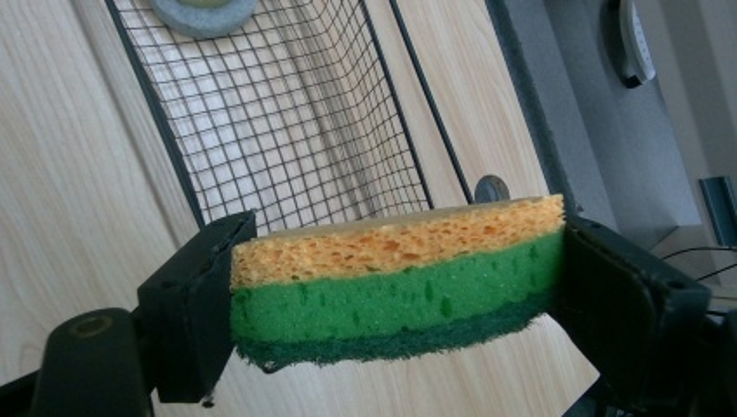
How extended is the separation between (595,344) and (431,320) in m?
0.035

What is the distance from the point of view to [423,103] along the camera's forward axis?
1.168 feet

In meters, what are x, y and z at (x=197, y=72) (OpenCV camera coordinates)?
(-0.122, -0.097, 0.269)

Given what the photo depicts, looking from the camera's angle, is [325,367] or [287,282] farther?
[325,367]

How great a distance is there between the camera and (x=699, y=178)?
1.084m

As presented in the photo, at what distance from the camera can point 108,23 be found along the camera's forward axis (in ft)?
0.818

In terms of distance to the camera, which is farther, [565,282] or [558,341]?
[558,341]

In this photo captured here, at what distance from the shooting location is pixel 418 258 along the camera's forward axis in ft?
0.225

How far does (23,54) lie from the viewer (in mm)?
228

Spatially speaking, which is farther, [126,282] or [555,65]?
[555,65]

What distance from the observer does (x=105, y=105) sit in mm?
244

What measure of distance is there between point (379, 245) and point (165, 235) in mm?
230

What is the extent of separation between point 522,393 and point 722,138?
3.531 feet

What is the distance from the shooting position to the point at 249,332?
0.072 metres

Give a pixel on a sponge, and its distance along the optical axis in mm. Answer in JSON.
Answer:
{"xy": [395, 284], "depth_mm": 68}

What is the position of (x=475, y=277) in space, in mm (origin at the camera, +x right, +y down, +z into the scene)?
(20, 13, 71)

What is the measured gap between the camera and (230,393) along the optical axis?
261mm

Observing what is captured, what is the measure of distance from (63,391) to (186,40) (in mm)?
276
